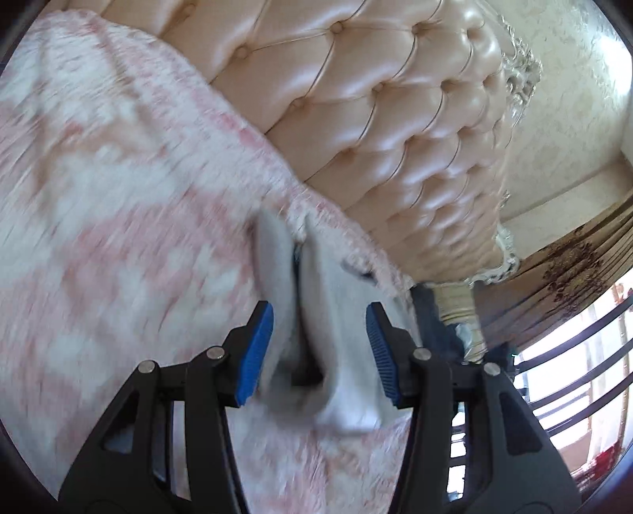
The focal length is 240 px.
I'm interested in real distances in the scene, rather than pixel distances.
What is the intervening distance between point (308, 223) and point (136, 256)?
257 millimetres

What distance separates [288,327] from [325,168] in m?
0.370

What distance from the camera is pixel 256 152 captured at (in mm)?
292

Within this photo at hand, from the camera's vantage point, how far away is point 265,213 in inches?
8.02

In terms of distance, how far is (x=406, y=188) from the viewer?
537 millimetres

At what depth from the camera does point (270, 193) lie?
0.274m

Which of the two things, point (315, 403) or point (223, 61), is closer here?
point (315, 403)

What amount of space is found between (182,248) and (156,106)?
5.76 inches

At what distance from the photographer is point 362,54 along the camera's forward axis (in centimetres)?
28.4

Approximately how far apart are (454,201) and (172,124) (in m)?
0.689

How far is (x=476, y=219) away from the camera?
72.9cm

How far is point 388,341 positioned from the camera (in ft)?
0.296

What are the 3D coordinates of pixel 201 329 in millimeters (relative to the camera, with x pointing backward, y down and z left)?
(-114, 42, 62)

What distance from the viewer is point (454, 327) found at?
0.601 metres

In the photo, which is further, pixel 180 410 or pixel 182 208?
pixel 182 208

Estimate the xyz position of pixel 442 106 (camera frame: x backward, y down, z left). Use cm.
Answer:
(-37.3, -28.0, -23.9)

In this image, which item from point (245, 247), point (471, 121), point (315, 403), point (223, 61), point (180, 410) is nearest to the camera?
point (180, 410)

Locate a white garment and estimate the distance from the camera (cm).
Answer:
(332, 356), 14.0 cm
